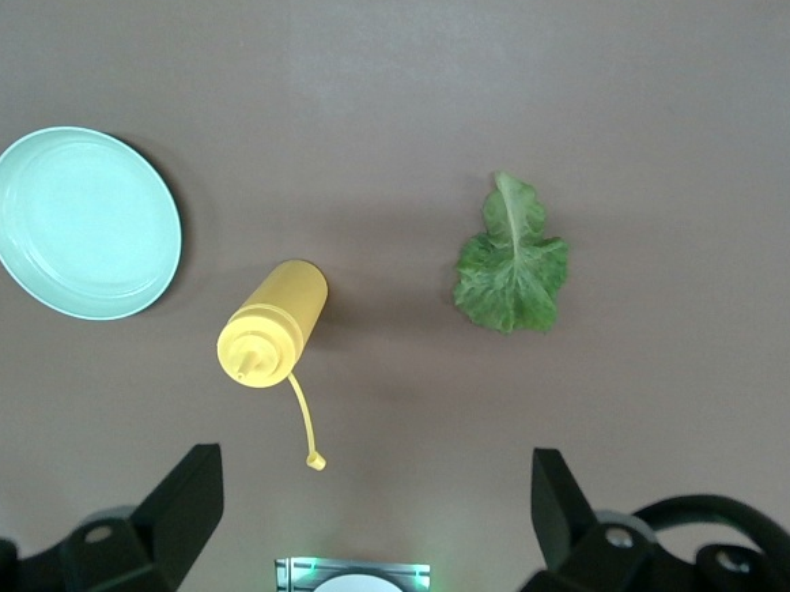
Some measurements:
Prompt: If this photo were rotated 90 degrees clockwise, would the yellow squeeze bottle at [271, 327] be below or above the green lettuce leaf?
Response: above

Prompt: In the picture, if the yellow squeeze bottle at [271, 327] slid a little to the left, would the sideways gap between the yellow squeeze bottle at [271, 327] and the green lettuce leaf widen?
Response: yes

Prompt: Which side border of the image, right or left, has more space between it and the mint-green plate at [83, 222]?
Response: right

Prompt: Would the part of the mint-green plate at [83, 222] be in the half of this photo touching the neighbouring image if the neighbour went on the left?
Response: yes

